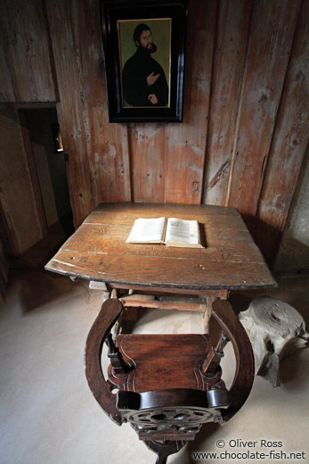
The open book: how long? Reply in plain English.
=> close to 0.35 m
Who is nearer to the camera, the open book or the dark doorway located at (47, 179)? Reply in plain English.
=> That's the open book.
